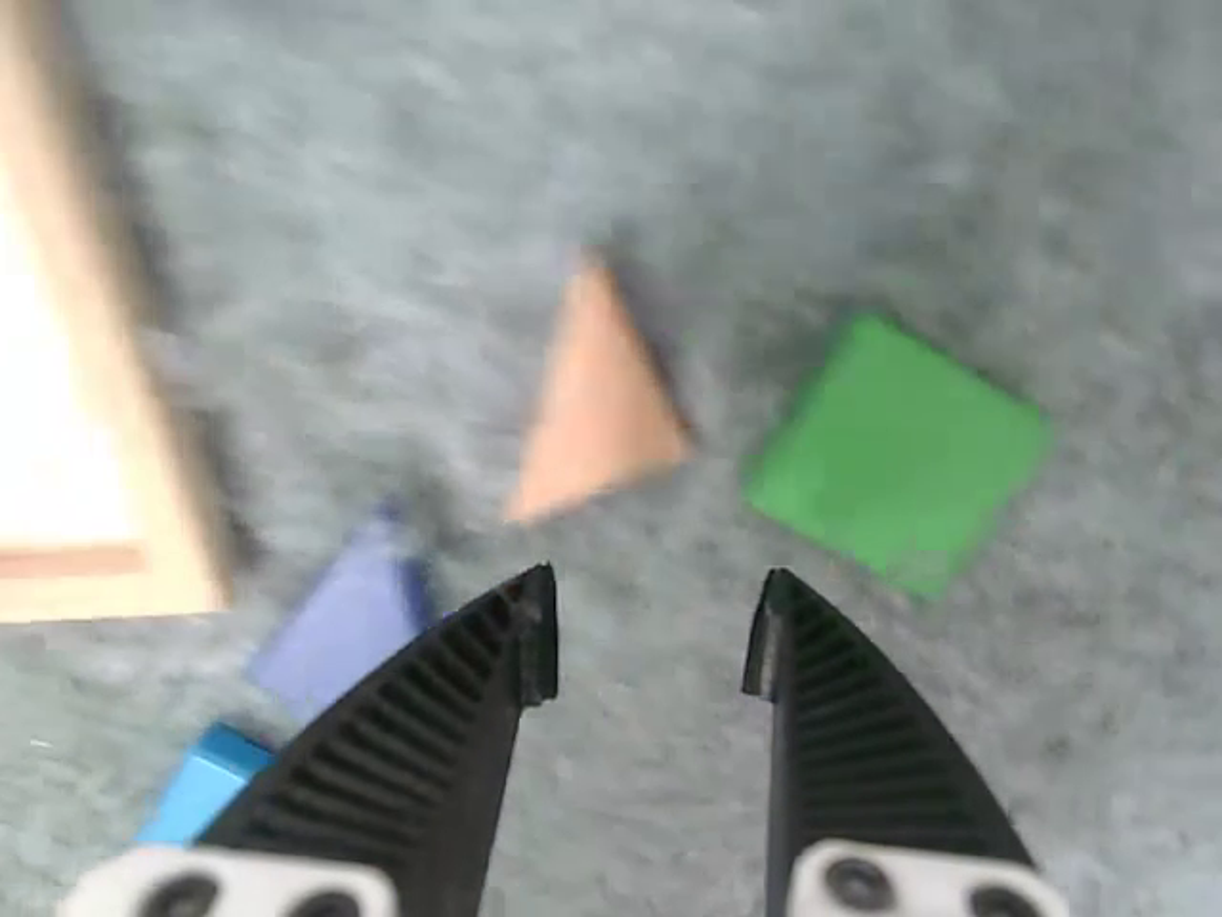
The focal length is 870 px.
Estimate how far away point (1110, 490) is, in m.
0.14
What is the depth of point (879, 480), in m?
0.14
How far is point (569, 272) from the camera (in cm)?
13.3
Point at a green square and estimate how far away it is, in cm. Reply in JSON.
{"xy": [896, 449], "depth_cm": 13.3}
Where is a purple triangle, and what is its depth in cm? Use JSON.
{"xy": [348, 619], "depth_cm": 15.6}
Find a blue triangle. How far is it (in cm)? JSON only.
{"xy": [199, 786], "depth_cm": 17.2}
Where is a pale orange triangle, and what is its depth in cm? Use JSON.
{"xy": [594, 398], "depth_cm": 13.6}
